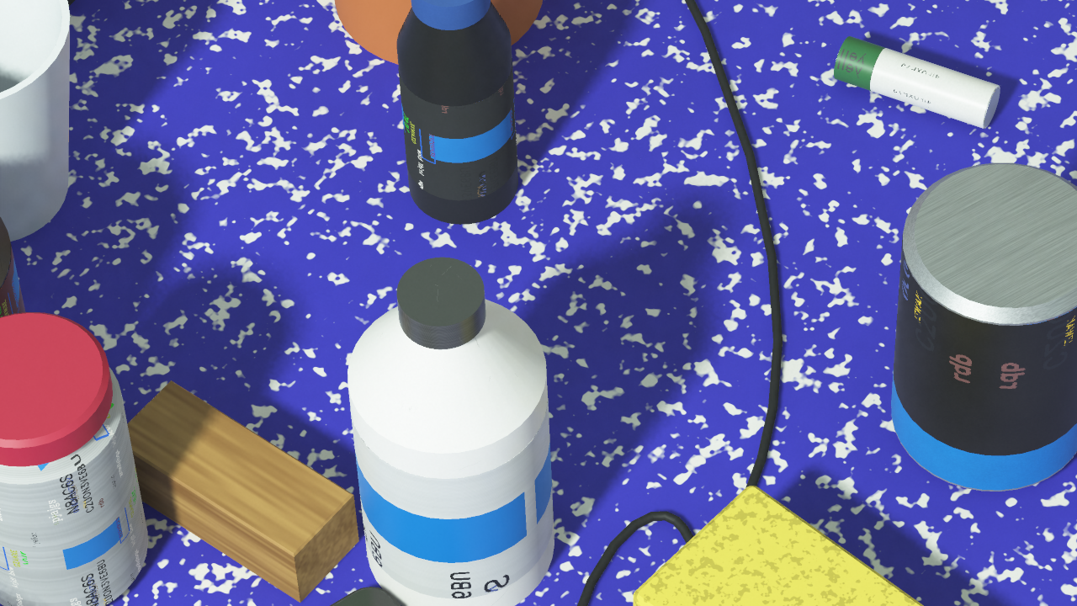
The camera is separated from the battery at pixel x=916, y=82 by 1.6m.
The camera is separated from the block at pixel x=241, y=491 by 1.4m.
The camera is separated from the spot at pixel x=129, y=259 by 1.6m.
The camera is separated from the bottle at pixel x=453, y=443 by 1.4m.
The camera is separated from the spot at pixel x=883, y=225 by 1.6m.
